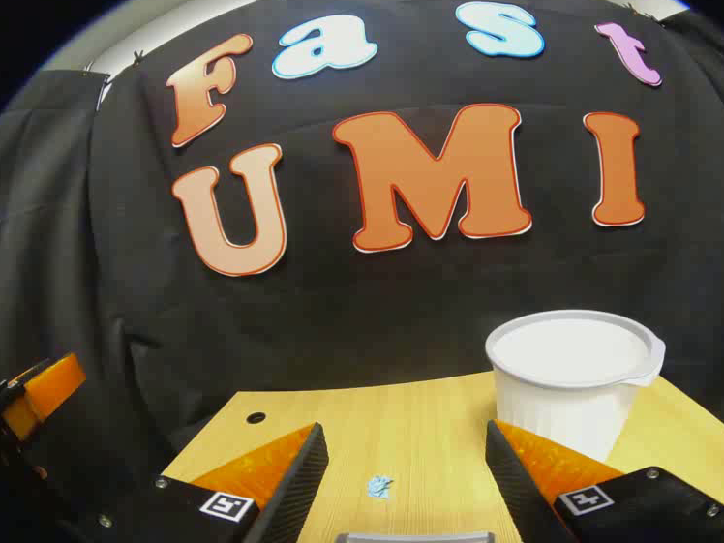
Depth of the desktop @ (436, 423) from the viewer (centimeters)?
Depth: 54.8 centimeters.
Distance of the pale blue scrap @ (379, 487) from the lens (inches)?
Somewhere near 15.3 inches.
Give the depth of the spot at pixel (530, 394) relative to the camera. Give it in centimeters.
Roughly 26.8 centimeters.
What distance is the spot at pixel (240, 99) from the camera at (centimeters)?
60.0 centimeters, roughly.
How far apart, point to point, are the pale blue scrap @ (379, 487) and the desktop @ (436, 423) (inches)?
Estimated: 8.3 inches.
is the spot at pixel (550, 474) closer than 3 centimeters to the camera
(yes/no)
no
